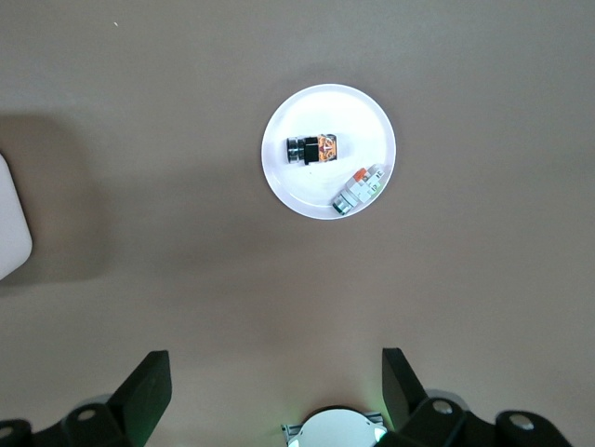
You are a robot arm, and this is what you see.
- Where is the white plate located at (336, 109) vertically relative to where my hand is pointing, in the wrist camera image?
- Jog 17.8 cm up.
- How far do I need to slide sideways to line up with the white plate located at (336, 109)?
- It comes to 6.4 cm right.
- Along the direction of approach, how far does the white plate located at (336, 109) lie ahead of the tips?
- 34.8 cm or so.
